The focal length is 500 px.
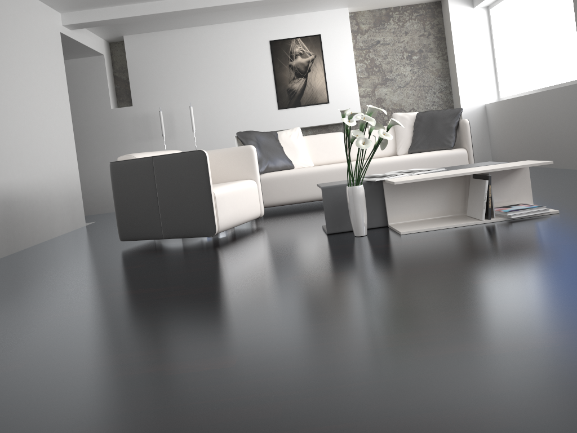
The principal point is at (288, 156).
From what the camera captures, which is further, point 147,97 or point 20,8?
point 147,97

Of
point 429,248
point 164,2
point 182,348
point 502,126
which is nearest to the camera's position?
point 182,348

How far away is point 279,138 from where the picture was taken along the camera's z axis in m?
5.27

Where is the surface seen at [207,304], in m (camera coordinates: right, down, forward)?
(-0.33, 0.60, 2.02)

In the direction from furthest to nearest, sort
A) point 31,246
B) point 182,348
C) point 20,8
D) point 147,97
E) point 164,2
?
point 147,97 > point 164,2 > point 20,8 > point 31,246 > point 182,348

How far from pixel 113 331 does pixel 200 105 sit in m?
5.54

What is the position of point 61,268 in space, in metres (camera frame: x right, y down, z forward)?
(-1.49, 0.73, 3.25)

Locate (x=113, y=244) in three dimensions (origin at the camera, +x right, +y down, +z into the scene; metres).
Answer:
(-1.42, 0.71, 4.02)

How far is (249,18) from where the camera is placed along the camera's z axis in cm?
705

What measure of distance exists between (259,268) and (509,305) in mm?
1279

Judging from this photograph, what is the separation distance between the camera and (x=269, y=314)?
1803mm

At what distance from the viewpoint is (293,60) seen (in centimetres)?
715

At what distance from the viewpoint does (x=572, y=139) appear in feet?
16.8

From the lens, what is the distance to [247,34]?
23.5 feet

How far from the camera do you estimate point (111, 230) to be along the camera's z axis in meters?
4.95

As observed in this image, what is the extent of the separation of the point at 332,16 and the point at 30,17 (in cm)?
392

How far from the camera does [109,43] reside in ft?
24.3

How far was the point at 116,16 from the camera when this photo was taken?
19.1ft

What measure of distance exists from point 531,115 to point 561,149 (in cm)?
70

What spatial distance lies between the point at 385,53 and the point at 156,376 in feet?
21.9

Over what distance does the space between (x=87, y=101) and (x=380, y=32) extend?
4.41m

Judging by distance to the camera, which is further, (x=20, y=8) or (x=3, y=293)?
(x=20, y=8)

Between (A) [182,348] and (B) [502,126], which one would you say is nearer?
(A) [182,348]
